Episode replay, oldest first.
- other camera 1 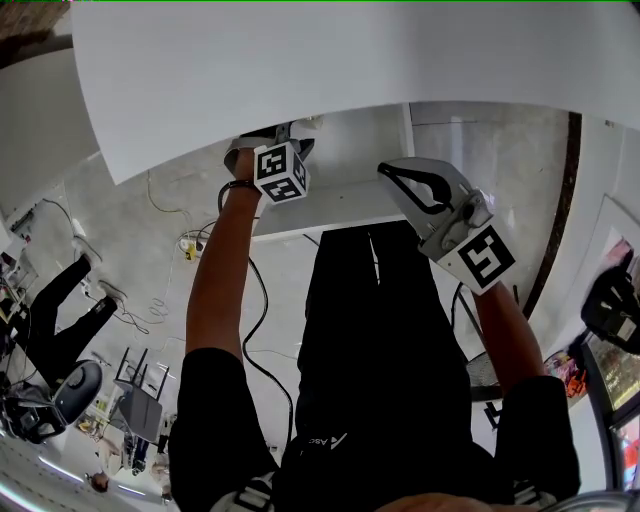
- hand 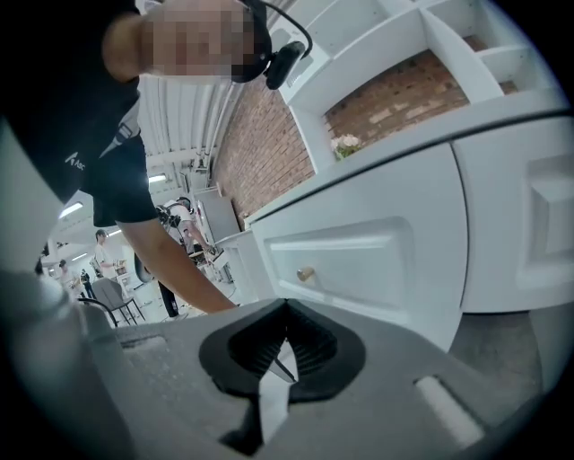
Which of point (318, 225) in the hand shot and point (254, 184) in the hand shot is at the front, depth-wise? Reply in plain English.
It looks like point (318, 225) in the hand shot is nearer.
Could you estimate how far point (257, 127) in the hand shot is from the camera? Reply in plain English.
The depth is 127 cm.
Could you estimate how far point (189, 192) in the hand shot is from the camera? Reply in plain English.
I'd say 368 cm.
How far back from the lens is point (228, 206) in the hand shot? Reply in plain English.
It's roughly 237 cm from the lens.
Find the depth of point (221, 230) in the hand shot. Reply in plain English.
Depth: 222 cm.
